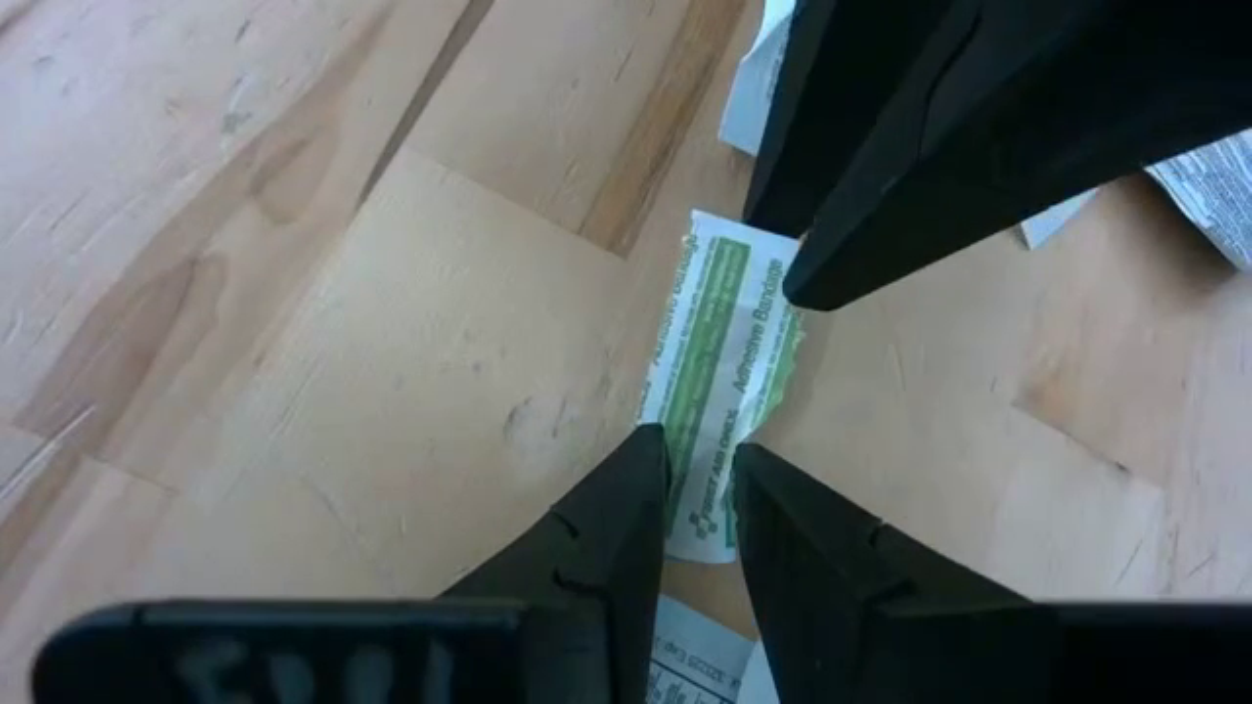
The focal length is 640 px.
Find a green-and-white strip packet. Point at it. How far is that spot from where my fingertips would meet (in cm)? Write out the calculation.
Where the fingertips would meet: at (690, 468), depth ~ 11.0 cm
Green-and-white strip packet: at (728, 339), depth ~ 10.6 cm
Ahead = object depth - fingertip depth = 10.6 - 11.0 = -0.4 cm
Right of the fingertips ~ 0.6 cm
Down from the fingertips ~ -2.2 cm
Distance = sqrt(ahead**2 + right**2 + down**2) = sqrt((-0.4)**2 + 0.6**2 + (-2.2)**2) = 2.3 cm
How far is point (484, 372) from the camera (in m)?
0.112
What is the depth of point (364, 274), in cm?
11.0
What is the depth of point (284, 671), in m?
0.036
